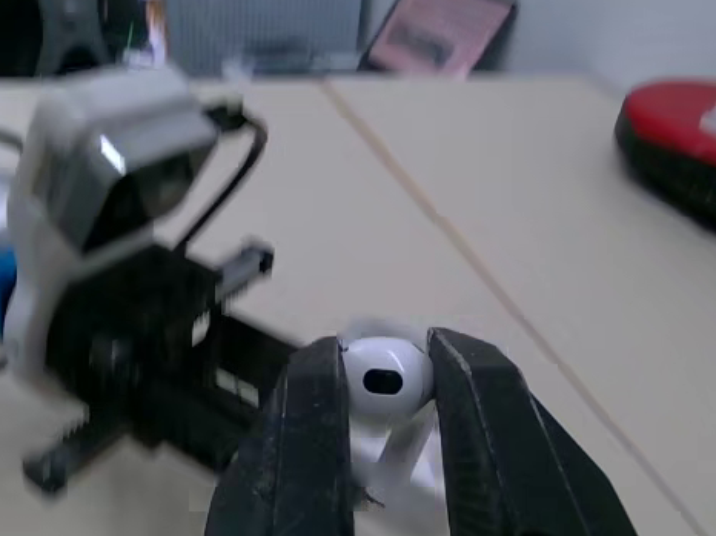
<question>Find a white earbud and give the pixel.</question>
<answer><381, 370></answer>
